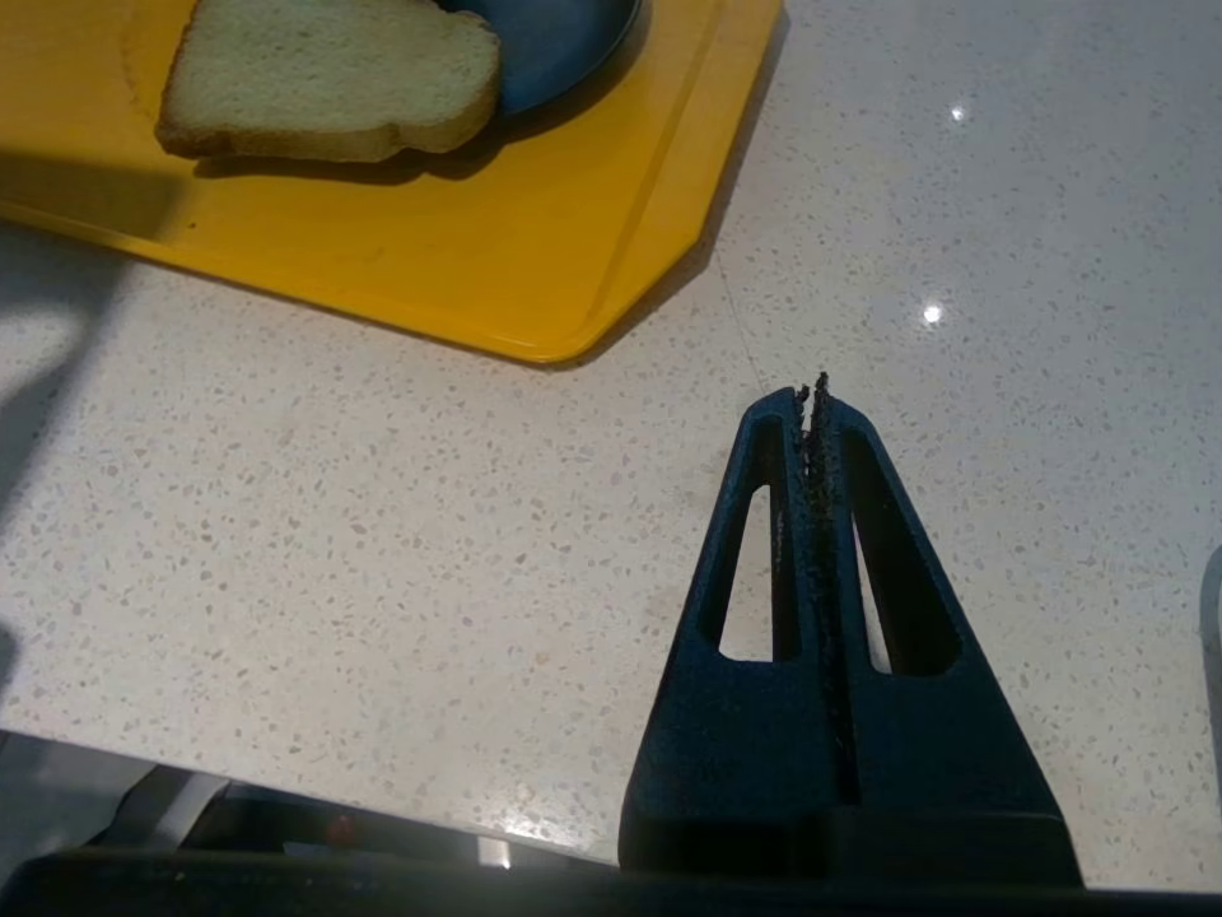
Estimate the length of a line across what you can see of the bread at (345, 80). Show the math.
Physical size ~ 13.1 cm
Opposite edges: (168, 80), (498, 80)
Size in the image = 498 - 168 = 330 px
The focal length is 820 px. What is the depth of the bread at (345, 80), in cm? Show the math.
Distance = focal length * physical size / size in the image = 820 * 13.1 / 330 = 32.6 cm
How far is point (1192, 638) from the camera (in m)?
0.309
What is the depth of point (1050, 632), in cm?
30.3
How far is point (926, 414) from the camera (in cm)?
33.0
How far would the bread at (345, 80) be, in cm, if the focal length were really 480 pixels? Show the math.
Distance = focal length * physical size / size in the image = 480 * 13.1 / 330 = 19.1 cm
